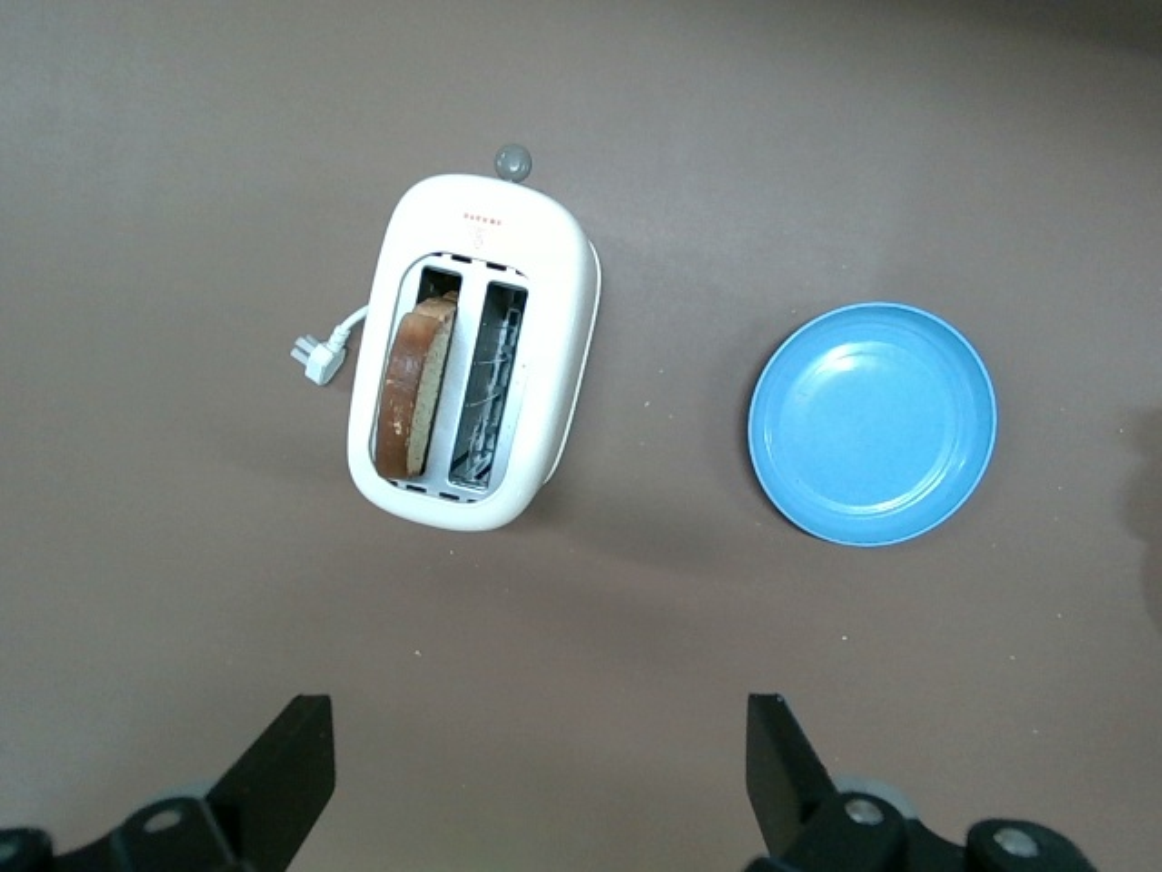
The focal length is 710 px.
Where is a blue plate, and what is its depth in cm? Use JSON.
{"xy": [874, 407], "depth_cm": 57.6}
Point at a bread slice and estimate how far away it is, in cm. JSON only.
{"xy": [409, 398], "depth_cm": 38.1}
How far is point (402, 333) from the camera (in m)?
0.380
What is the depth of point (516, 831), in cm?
65.8
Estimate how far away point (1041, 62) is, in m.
0.541
